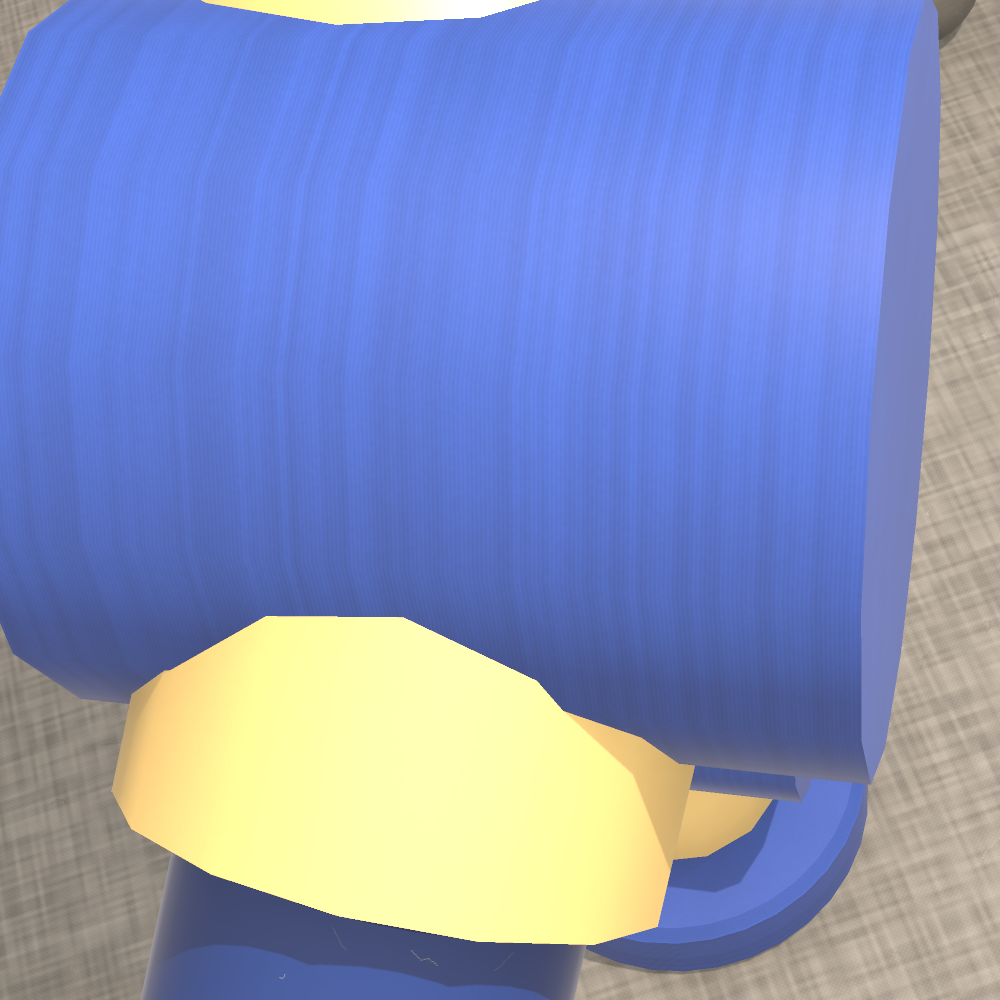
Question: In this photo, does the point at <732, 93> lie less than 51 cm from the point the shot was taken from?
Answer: Yes.

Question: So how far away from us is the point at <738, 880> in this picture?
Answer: About 73.4 cm.

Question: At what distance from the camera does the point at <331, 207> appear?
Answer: About 25.2 cm.

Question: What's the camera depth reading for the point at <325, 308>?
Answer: About 25.1 cm.

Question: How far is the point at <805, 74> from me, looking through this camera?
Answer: About 24.9 cm.

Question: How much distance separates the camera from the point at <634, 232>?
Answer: About 24.3 cm.

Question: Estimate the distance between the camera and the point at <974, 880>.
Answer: About 75.6 cm.

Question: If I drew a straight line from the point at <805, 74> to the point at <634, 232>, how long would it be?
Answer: About 2.9 cm.

